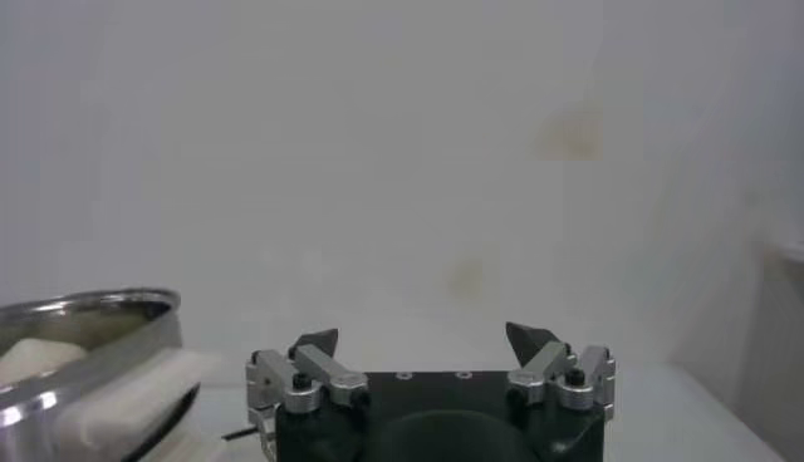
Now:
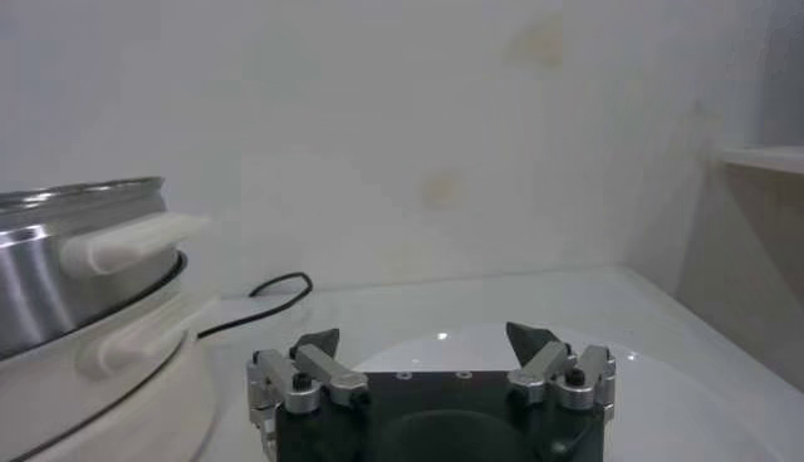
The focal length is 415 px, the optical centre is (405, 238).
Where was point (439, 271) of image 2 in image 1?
[465, 364]
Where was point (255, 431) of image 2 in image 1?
out of view
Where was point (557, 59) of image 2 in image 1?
[592, 149]
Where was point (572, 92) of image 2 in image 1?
[608, 182]
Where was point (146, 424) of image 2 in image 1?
out of view
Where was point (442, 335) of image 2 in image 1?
out of view
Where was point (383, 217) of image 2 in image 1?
[407, 305]
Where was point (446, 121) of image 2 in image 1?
[474, 209]
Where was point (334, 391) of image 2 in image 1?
on the gripper
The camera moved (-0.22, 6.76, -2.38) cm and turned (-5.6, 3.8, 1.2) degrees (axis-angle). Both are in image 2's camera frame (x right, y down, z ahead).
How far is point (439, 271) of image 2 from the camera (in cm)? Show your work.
In image 1: (465, 364)
Lens distortion: small
Corrected for the turn = (465, 364) rotated by (5.6, -3.8, -1.2) degrees = (438, 319)
Shift in y = 319 - 271 = 48 px
Pixels from centre = 319 - 238 = 81 px
Depth = (focal length × move down - pixels from centre × move ahead) / shift = (415 × 6.76 - 81 × (-2.38)) / 48 = (2805.4 - (-192.78)) / 48 = 2998.18 / 48 = 62.5 cm
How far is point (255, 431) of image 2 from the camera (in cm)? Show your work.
In image 1: out of view, so can't triangulate
Depth ≈ 36.3 cm
